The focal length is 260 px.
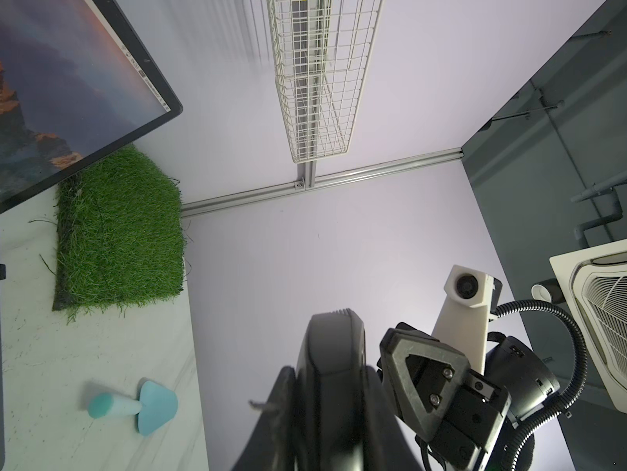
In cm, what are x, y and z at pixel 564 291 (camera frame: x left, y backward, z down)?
(-176.7, -172.7, 36.9)

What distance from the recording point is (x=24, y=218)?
320 mm

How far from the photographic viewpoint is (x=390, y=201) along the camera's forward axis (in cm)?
86.2

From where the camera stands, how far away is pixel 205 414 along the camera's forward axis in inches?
28.22

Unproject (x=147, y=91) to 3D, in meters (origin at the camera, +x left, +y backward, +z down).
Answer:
(0.157, -0.261, -0.128)

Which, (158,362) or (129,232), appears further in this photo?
(158,362)

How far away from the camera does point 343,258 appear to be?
822 mm

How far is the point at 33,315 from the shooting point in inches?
12.11

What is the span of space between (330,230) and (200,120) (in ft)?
1.51

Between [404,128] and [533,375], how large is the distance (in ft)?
2.01

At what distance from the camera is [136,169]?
509 millimetres

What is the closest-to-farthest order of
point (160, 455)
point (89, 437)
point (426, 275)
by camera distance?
1. point (89, 437)
2. point (160, 455)
3. point (426, 275)

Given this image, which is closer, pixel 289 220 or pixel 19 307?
pixel 19 307

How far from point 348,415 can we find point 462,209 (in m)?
0.95

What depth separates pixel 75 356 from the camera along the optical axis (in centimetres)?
34.9

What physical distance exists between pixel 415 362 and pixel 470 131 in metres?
0.82

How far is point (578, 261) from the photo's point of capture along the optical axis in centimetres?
161.2

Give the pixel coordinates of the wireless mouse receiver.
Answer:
[2, 272]
